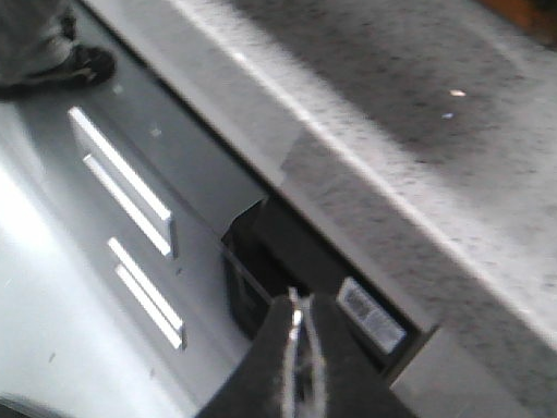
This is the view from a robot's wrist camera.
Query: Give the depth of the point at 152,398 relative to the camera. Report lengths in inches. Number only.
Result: 38.8
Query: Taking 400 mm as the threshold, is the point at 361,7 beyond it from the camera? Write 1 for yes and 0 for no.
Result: 0
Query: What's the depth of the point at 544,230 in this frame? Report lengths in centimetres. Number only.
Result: 18.0
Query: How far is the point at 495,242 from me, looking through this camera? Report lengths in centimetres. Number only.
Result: 17.5
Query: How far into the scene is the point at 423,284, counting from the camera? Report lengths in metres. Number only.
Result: 0.191
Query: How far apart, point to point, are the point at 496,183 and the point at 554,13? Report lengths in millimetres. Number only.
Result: 95
